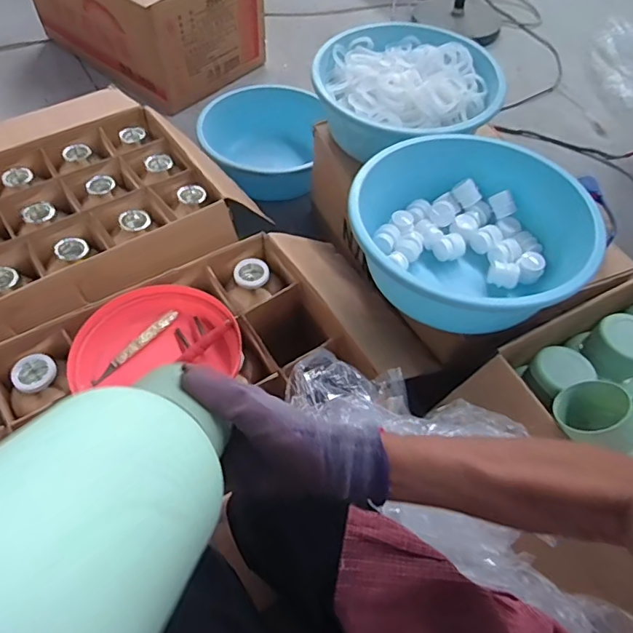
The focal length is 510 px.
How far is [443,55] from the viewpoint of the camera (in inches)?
39.62

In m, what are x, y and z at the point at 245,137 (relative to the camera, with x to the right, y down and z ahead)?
(-0.190, -0.479, 1.354)

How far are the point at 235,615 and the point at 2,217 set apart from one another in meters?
0.83

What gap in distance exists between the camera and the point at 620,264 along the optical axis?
34.38 inches

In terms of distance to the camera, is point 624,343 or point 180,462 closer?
point 180,462

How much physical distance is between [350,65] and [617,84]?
43.97 inches

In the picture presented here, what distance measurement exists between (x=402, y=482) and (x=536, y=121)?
5.103 feet

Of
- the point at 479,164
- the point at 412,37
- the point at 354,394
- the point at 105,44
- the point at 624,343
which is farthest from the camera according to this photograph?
the point at 105,44

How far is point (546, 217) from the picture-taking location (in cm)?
82.2

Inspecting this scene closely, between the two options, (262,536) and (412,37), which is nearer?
(262,536)

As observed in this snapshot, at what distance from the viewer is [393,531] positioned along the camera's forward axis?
1.427 feet

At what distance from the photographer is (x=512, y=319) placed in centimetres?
70.5

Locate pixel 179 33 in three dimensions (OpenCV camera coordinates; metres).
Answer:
(-0.359, -0.740, 1.326)

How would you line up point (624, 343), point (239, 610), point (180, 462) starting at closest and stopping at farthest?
point (180, 462), point (239, 610), point (624, 343)

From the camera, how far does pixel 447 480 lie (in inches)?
14.49

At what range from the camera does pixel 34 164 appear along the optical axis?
992 mm

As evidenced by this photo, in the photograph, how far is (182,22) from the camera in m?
1.31

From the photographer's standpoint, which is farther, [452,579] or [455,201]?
[455,201]

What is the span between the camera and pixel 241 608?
418 mm

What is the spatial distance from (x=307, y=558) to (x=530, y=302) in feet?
1.48

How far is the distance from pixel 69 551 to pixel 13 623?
3.2 centimetres

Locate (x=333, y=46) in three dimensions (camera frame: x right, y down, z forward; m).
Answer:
(0.034, -0.533, 1.003)
